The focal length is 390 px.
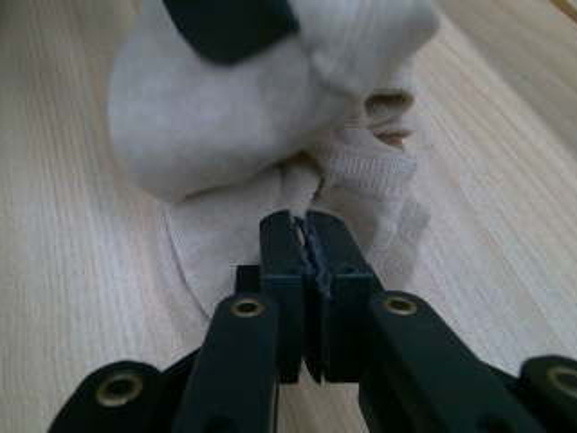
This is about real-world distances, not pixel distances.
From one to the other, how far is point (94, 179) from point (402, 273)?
103 millimetres

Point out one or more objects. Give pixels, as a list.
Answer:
- sock (226, 136)

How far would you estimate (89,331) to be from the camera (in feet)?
0.356

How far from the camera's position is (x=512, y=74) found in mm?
150

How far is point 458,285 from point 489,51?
0.319 ft

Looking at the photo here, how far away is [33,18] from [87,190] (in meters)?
0.098

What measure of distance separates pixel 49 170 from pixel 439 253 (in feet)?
0.432

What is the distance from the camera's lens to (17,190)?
0.128 metres

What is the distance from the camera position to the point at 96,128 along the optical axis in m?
0.140

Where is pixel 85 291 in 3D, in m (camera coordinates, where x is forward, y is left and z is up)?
(0.114, 0.061, -0.022)

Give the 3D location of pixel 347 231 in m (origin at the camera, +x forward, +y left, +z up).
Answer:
(0.081, -0.012, -0.003)

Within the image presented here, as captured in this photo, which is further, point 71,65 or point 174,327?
point 71,65

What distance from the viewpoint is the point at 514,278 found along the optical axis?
116 mm

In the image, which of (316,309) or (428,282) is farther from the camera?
(428,282)

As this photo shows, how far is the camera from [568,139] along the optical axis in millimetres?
137

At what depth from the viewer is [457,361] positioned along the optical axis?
2.01 inches

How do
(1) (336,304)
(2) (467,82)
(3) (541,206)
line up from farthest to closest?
(2) (467,82)
(3) (541,206)
(1) (336,304)

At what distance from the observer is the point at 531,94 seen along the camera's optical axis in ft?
0.478
